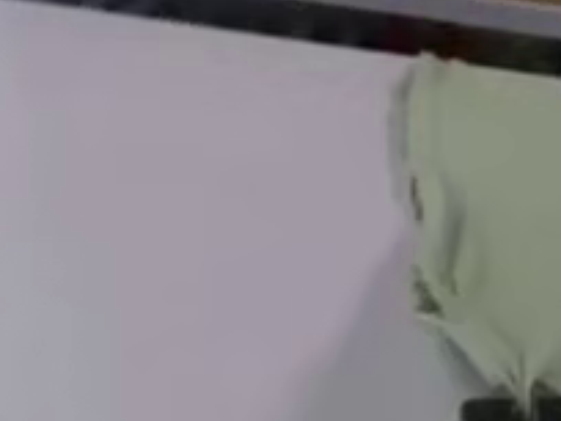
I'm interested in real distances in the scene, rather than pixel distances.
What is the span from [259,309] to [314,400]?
2.19 inches

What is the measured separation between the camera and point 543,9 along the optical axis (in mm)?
1101

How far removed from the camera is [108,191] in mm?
430

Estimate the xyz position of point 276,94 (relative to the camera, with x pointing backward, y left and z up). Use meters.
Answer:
(-0.551, 0.000, 0.069)

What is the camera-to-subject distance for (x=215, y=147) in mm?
479

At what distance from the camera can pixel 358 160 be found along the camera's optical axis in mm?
478

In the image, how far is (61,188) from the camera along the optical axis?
430 mm

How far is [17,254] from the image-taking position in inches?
14.95

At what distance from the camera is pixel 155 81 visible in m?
0.553

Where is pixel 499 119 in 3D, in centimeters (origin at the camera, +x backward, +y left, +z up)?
(-53.4, -13.2, 5.5)

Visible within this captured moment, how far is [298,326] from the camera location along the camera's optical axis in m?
0.348

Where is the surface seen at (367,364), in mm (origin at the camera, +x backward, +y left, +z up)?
(-329, -32, -55)

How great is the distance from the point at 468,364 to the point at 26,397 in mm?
148

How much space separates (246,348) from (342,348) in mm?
34

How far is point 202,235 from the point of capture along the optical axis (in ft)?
1.313

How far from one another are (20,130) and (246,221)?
135 millimetres
